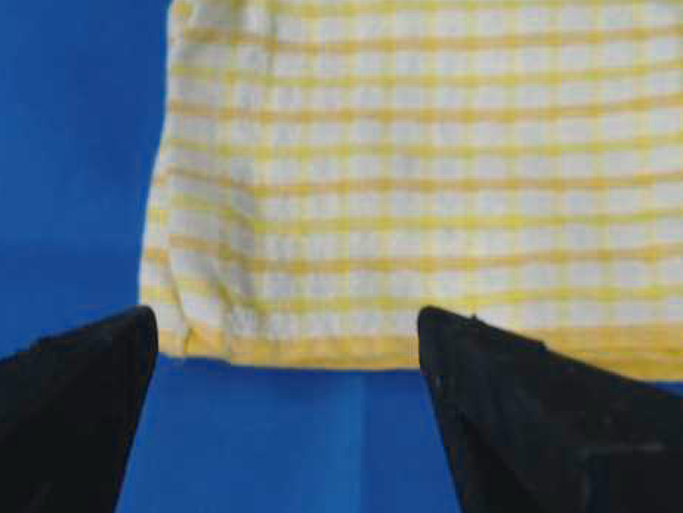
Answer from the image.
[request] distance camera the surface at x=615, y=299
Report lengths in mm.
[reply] approx. 286 mm
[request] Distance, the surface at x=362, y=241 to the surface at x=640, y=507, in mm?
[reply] approx. 226 mm
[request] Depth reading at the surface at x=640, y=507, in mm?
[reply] approx. 78 mm
